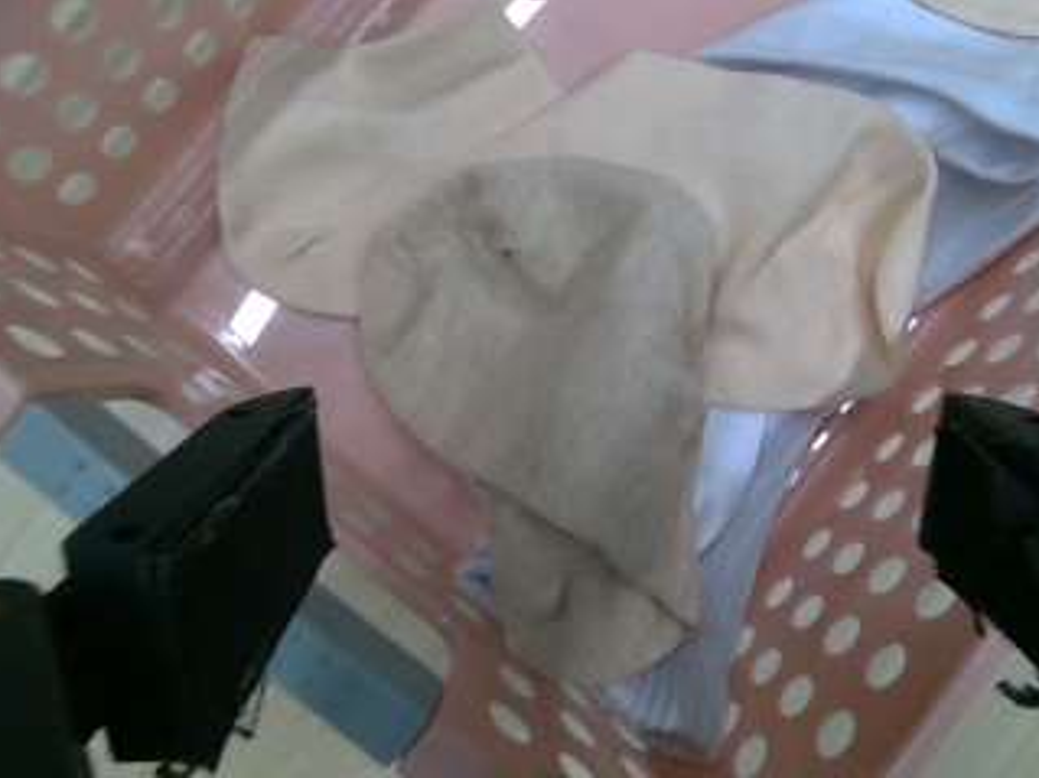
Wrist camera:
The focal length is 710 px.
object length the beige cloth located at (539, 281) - 4 inches
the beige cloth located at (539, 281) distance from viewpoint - 7 inches
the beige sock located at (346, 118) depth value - 7 inches
